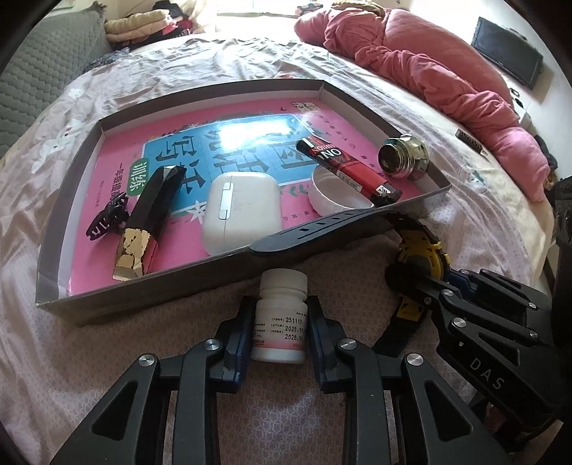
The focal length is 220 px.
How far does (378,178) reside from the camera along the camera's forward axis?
127mm

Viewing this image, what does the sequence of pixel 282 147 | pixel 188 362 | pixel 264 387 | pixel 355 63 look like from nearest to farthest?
pixel 188 362, pixel 264 387, pixel 282 147, pixel 355 63

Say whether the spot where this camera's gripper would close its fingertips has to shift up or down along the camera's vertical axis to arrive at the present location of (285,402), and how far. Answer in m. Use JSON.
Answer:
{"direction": "down", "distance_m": 0.043}

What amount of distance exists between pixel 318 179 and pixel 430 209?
0.345 feet

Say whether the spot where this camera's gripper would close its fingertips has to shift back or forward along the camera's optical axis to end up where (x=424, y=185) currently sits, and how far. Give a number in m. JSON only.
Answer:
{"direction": "forward", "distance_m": 0.036}

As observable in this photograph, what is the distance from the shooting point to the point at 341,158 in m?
0.135

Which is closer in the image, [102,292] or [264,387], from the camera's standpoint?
[102,292]

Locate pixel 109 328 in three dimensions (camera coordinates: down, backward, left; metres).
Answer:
(0.048, -0.092, 0.100)

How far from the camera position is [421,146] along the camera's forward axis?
0.150m

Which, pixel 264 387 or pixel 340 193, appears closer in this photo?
pixel 264 387

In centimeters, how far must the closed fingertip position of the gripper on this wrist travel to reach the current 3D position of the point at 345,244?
5.3

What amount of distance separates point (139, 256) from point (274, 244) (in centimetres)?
7.1

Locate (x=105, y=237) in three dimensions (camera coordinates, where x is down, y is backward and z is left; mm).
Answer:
(-5, -117, 123)

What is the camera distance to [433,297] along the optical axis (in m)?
0.098

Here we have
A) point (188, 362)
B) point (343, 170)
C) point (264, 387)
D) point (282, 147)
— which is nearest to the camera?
point (188, 362)

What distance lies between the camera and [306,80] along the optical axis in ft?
0.775

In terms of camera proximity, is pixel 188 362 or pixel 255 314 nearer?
pixel 188 362

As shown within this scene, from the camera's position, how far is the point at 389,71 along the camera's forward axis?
497 mm

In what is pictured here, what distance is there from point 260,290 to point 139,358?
6.8 centimetres

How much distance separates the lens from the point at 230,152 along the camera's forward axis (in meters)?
0.172

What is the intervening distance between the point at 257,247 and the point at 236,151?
0.398 feet

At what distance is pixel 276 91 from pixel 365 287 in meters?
0.259

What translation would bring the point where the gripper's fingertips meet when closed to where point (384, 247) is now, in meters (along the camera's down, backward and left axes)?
(-0.033, -0.011, -0.071)

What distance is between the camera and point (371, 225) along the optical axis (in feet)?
0.411

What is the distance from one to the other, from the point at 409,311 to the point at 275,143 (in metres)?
0.172

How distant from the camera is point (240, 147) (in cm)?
17.7

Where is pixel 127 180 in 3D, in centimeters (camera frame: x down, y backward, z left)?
(-5.5, -14.8, 13.1)
